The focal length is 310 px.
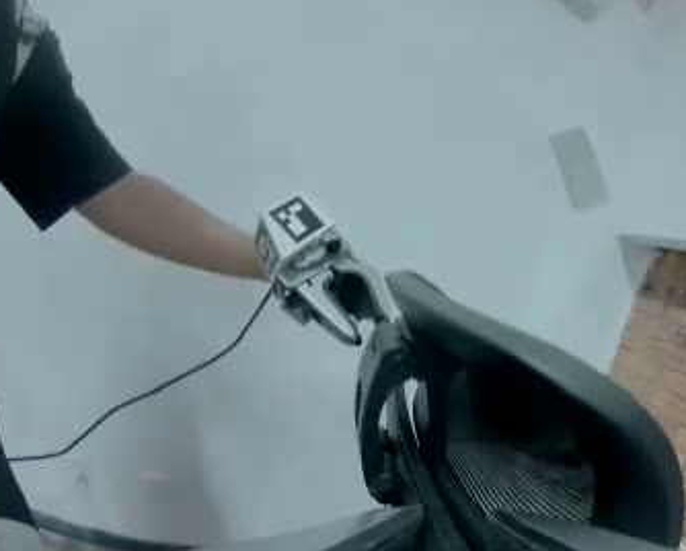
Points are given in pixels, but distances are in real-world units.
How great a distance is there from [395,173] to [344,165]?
0.418 ft

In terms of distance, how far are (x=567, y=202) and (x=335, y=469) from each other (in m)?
1.122

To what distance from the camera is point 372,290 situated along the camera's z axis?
0.398 meters

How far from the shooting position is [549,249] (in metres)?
0.821

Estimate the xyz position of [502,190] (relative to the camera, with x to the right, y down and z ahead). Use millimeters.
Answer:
(424, -260, 810)

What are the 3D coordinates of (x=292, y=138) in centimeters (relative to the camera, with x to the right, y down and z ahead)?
(-13.1, -32.9, 79.7)

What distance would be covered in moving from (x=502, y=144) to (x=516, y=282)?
0.402 metres

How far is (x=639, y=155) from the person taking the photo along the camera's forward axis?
62.4 centimetres

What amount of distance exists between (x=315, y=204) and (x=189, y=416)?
762 millimetres

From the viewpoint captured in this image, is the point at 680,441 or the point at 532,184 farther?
the point at 532,184

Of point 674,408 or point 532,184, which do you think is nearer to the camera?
point 674,408

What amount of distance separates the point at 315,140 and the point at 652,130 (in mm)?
916

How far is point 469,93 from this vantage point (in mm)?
786

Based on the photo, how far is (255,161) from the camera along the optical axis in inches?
31.50

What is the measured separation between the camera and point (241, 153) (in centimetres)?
79.7

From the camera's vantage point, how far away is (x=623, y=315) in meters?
0.672

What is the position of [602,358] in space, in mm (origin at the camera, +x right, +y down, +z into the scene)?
(767, 218, 687)

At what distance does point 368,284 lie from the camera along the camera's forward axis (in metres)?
0.405

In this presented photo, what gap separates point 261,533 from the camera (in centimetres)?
88.7

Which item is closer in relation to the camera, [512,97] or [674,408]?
[674,408]

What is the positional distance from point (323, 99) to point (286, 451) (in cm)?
95.0
